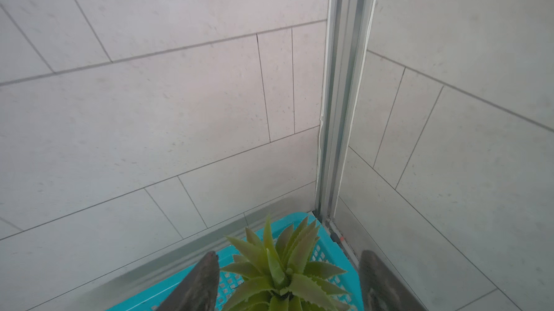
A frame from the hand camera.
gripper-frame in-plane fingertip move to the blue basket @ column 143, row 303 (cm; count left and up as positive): [17.9, -19.2]
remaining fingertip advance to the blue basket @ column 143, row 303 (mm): 82
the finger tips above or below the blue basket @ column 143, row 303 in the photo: above
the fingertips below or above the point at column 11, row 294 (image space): above
